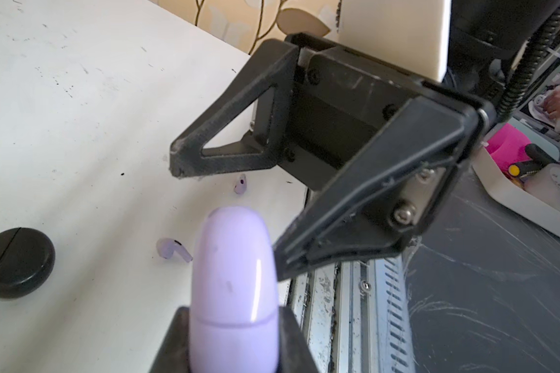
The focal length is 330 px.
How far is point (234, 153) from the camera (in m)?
0.16
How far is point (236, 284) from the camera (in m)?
0.07
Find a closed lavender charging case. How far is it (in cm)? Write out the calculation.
Location: (234, 304)
Endpoints: (189, 315), (278, 315)
Span in the image = 278 − 189 = 89 px
True span ≈ 1.9 cm
Distance from the camera = focal length × true span / span in the image = 330 × 1.9 / 89 = 7.0 cm
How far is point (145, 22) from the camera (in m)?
0.60
